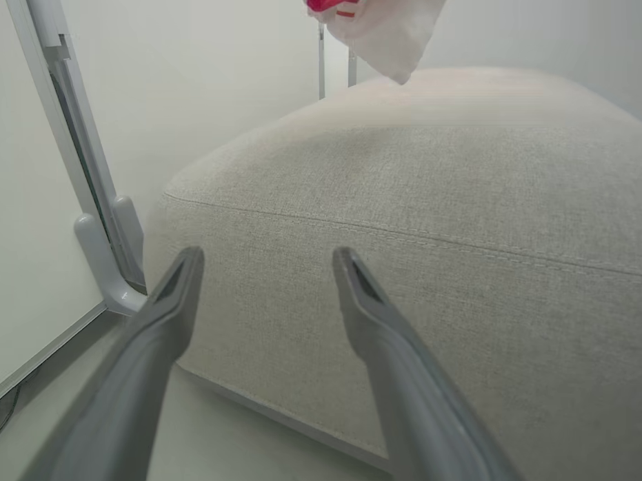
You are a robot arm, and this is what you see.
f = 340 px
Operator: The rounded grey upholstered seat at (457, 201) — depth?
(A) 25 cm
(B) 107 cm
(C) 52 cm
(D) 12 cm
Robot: (A)
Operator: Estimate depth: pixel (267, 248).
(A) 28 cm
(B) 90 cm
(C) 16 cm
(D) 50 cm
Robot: (A)
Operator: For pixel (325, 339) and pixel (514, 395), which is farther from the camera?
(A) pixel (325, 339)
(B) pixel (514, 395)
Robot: (A)
